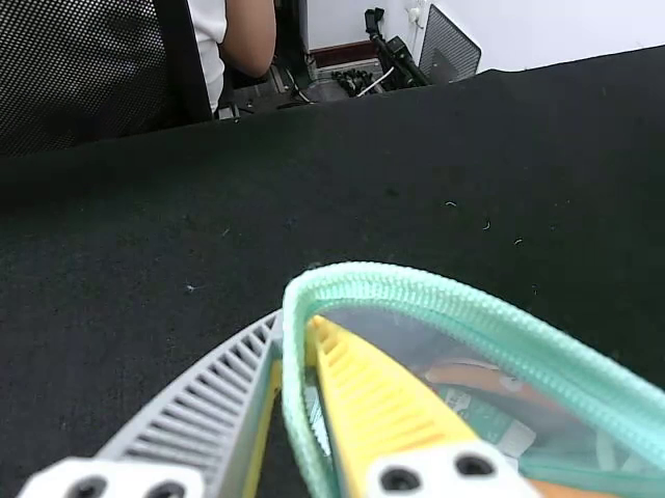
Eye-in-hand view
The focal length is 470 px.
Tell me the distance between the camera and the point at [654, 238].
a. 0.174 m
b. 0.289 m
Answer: b
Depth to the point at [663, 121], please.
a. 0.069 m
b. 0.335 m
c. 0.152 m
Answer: b
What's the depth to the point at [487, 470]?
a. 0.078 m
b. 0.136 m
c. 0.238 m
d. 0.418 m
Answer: a
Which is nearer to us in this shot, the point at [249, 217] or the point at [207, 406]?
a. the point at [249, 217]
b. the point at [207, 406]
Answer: b
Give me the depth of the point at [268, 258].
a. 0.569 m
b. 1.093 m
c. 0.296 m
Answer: c
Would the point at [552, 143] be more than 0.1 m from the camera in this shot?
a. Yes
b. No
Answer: a
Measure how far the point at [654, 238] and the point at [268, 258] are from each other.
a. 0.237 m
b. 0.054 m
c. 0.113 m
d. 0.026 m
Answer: a
